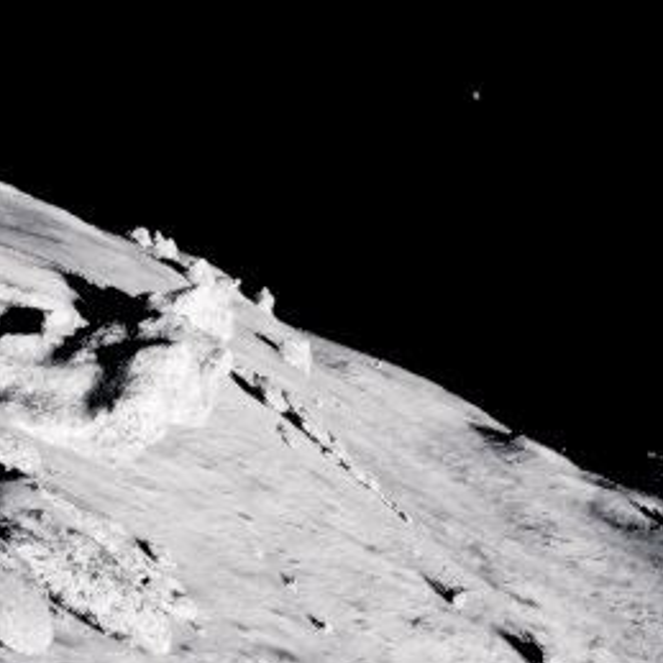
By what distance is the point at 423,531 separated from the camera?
30.5m

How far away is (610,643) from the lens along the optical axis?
3653 centimetres

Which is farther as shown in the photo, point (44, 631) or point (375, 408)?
point (375, 408)

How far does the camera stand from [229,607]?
13.3 m

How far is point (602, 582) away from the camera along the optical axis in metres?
56.7

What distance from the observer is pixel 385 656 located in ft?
53.0

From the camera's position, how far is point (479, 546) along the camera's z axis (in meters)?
41.7

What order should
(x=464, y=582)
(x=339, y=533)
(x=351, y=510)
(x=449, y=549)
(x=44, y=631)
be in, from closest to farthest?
(x=44, y=631), (x=339, y=533), (x=351, y=510), (x=464, y=582), (x=449, y=549)

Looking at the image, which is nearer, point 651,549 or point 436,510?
point 436,510

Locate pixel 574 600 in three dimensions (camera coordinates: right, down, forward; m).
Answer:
(13.14, 14.18, 43.75)

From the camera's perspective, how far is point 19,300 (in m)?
19.2

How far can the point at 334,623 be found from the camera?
52.8 ft

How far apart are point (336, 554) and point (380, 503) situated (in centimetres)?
761

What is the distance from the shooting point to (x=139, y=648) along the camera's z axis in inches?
393

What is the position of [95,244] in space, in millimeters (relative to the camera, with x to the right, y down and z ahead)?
(-17343, -6712, 63154)

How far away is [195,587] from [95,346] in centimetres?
537

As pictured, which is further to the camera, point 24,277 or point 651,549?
point 651,549

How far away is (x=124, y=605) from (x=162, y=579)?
82.5 inches

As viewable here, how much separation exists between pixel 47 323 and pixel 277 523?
23.0ft

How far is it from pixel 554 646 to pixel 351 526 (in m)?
9.74

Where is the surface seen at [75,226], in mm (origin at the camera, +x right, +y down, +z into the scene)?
(-20634, -8810, 69046)

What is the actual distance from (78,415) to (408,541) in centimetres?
1264

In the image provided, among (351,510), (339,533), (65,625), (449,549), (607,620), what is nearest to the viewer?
(65,625)
